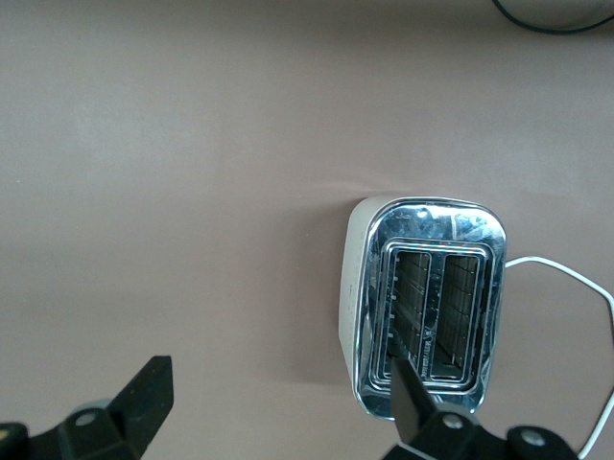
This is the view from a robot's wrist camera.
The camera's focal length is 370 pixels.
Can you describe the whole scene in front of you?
A plain beige-grey surface fills most of the view, with a white and chrome toaster standing right of centre and its white cord running off to the right. Two black gripper fingers reach in from the bottom, the right one overlapping the toaster's near end. Part of a dark cable curves through the top right corner.
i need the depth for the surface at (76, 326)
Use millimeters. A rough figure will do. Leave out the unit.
569
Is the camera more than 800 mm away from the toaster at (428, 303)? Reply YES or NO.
NO
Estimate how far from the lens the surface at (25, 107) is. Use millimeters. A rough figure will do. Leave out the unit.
532
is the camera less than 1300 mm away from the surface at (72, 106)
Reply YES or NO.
YES
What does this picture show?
A two-slot toaster with a shiny metal top and a white cord sits on a plain beige-grey surface, with black gripper fingers at the bottom edge.
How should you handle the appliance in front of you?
Grip it gently by its outer sides, check that it is cool, and avoid tugging its cord.
